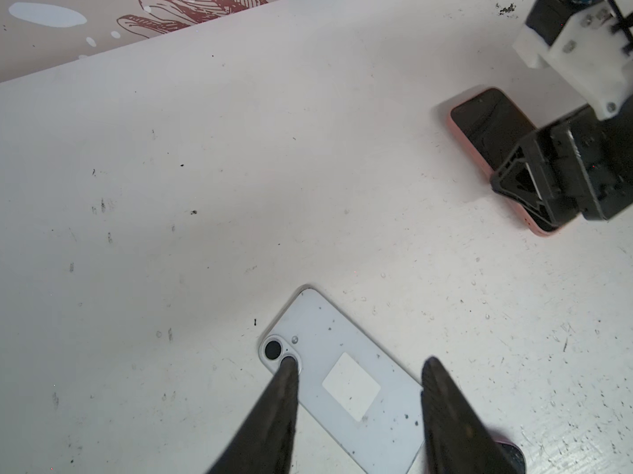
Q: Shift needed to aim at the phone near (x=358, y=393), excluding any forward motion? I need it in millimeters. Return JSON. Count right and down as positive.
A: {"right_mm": 2, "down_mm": 150}
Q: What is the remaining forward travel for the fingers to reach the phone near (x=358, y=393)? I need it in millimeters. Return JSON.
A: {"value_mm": 90}
